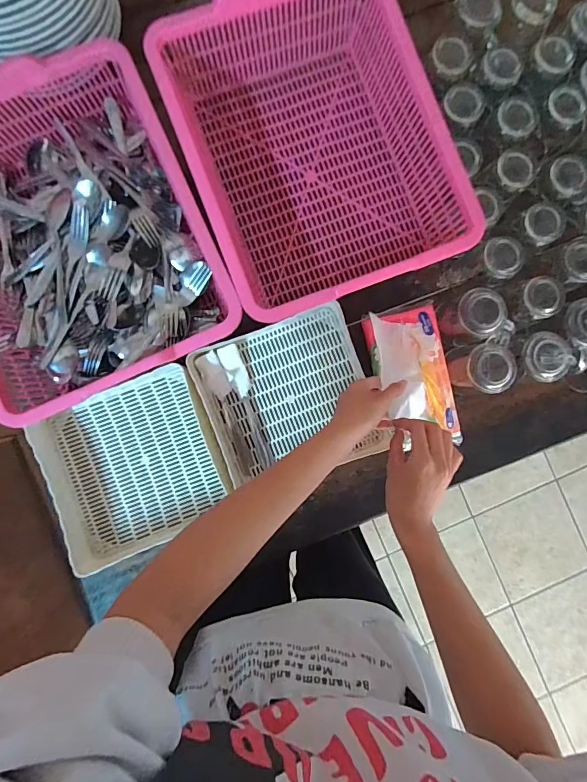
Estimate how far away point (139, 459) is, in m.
0.499
